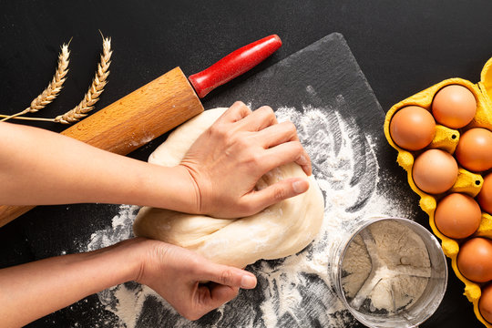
Between the red rolling pin handle at x=234, y=65 and pixel x=92, y=164, which is further from where the shot was taken?
The red rolling pin handle at x=234, y=65
Between the brown egg at x=457, y=216 and the wheat ear at x=92, y=89, how far is it?
Roughly 375 millimeters
the camera and the wheat ear at x=92, y=89 more than 360 millimeters apart?
Yes
How far back from the lens is the brown egg at x=457, y=216?
Roughly 596 millimeters
Pixel x=457, y=21 is how far from the camera?
Roughly 661 millimeters
